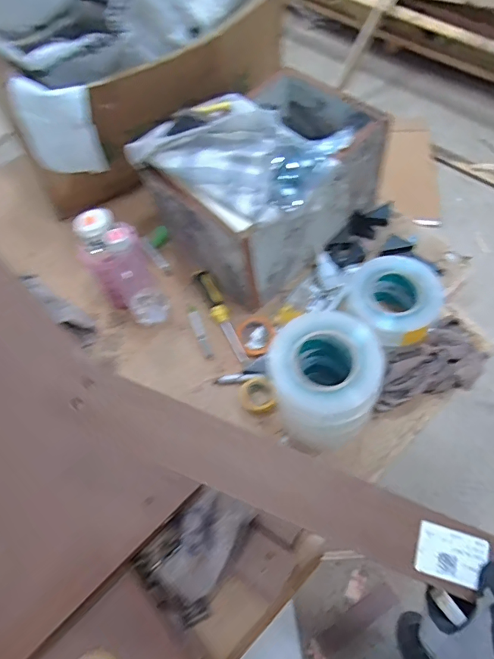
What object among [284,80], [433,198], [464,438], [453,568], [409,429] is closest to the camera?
[453,568]

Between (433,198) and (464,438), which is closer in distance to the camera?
(464,438)

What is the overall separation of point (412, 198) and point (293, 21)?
1022 millimetres

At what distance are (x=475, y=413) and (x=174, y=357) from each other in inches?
35.85

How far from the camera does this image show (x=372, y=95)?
1955 mm

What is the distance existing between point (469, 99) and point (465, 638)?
1.940m

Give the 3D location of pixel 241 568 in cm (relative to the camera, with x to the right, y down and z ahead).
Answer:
(-0.7, 31.2, 60.8)

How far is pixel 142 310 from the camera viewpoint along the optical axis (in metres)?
0.824

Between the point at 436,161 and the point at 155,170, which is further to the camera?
the point at 436,161

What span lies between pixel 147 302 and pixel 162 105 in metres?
0.336

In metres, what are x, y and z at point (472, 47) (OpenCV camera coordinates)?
(0.783, -0.978, 1.619)

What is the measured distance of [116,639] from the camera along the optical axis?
0.539 m

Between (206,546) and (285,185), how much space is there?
1.639ft

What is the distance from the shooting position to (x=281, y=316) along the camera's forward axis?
812 millimetres

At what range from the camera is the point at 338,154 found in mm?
712

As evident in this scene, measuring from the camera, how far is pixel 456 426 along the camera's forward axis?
1267 mm

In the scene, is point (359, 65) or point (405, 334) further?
point (359, 65)

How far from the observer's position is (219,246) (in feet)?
2.354

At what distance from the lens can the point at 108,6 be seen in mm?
684

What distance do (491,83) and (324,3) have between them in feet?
2.507

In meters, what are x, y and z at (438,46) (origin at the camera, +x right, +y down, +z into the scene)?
(0.705, -1.041, 1.716)

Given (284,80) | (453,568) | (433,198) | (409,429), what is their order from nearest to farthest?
(453,568) → (409,429) → (284,80) → (433,198)

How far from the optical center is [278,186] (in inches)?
25.86
